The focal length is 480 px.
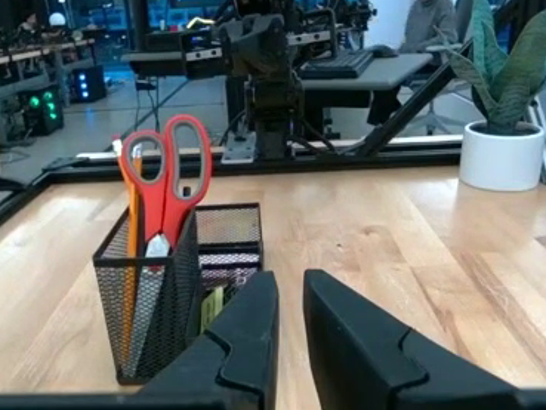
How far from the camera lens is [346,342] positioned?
7.5 centimetres

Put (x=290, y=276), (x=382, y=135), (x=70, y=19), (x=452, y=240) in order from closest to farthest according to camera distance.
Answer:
(x=290, y=276) < (x=452, y=240) < (x=382, y=135) < (x=70, y=19)

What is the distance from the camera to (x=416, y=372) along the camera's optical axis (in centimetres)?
6.3

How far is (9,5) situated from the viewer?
404.0cm

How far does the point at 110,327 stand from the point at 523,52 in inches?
20.90

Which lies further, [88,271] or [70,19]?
[70,19]

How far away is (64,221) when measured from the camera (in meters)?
0.59

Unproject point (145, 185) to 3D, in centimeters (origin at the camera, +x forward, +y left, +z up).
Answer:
(34.8, 9.4, 1.4)

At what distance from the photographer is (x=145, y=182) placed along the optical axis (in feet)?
1.15

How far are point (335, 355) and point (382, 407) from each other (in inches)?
0.77

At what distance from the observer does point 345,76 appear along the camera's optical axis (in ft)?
3.77

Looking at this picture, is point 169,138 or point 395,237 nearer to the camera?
point 169,138

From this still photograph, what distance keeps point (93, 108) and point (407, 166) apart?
5002mm

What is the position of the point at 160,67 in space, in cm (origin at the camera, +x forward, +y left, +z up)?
(128.1, 30.6, 37.4)

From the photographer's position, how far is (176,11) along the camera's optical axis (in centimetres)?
120.5

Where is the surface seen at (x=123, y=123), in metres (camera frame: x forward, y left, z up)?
(4.631, 1.475, 0.802)

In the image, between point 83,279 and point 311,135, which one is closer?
point 83,279

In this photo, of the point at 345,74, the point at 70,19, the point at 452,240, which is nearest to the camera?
the point at 452,240

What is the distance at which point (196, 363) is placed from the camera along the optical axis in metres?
0.06

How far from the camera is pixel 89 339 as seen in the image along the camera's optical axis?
14.67 inches

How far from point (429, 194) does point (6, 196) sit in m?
0.57

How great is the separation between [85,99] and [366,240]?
5.18 m

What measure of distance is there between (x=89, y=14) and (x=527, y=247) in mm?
5101
